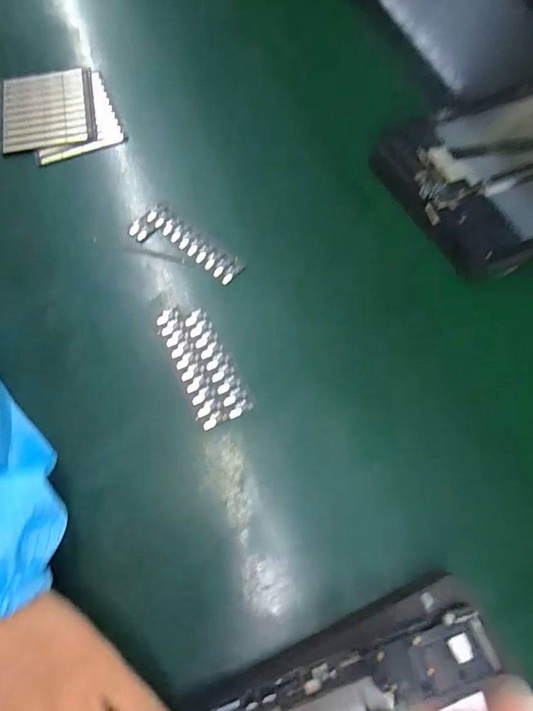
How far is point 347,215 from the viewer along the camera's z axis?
538 millimetres

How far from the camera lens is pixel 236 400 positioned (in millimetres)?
317

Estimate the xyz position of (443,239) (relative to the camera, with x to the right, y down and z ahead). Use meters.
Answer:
(0.134, -0.093, 0.391)

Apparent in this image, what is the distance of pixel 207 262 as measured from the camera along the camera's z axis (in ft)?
1.180

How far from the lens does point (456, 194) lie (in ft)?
1.272

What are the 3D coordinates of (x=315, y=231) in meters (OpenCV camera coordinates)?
(0.051, -0.164, 0.615)

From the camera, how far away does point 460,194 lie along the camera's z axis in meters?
0.388

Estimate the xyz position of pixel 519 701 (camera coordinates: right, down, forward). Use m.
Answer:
(0.059, 0.086, 0.119)

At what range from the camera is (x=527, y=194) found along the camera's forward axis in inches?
16.04

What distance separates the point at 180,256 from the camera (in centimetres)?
36.4

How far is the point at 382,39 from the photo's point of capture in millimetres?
810

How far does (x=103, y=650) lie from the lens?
0.690 feet
